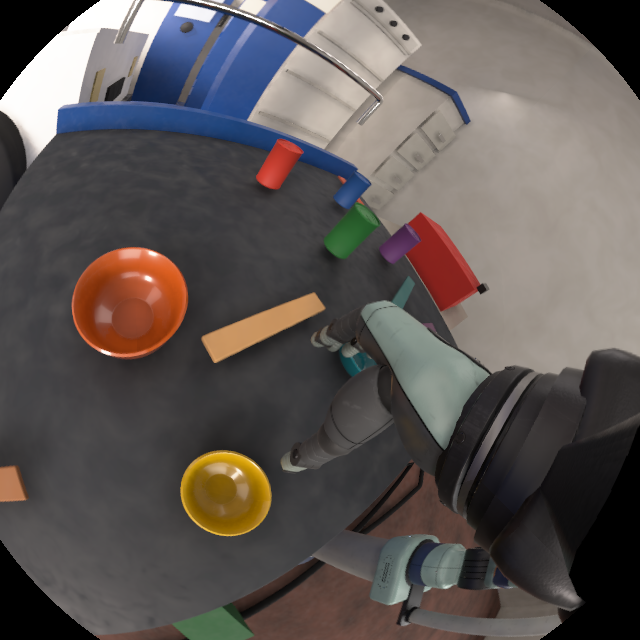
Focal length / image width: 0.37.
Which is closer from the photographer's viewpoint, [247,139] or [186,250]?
[186,250]

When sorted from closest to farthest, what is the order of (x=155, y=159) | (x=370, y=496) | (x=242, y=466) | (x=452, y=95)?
(x=242, y=466) → (x=370, y=496) → (x=155, y=159) → (x=452, y=95)

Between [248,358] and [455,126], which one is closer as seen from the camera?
[248,358]

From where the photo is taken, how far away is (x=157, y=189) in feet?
0.95

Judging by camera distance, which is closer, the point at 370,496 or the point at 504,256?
the point at 370,496

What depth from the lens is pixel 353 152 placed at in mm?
1918

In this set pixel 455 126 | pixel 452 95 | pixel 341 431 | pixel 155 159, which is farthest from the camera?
pixel 455 126

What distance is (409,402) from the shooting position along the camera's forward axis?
7.5 centimetres

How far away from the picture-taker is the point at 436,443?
0.06 meters

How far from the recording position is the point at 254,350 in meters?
0.27

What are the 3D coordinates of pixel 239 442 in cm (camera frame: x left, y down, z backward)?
(8.2, 12.5, -20.7)

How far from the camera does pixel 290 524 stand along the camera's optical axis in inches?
7.19

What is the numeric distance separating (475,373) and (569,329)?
2.27 meters

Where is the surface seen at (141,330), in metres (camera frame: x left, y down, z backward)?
(0.184, 0.011, -0.192)

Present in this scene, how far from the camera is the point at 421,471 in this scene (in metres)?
1.53

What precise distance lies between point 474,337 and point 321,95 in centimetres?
261.7

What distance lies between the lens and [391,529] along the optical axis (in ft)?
3.73

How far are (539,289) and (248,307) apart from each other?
2182mm

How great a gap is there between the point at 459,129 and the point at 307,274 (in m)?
2.50

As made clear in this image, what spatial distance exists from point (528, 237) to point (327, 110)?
6.981ft

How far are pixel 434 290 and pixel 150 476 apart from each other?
1.14 meters

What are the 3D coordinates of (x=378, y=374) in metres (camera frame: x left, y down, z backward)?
(-0.026, 0.024, -0.099)

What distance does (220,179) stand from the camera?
394mm
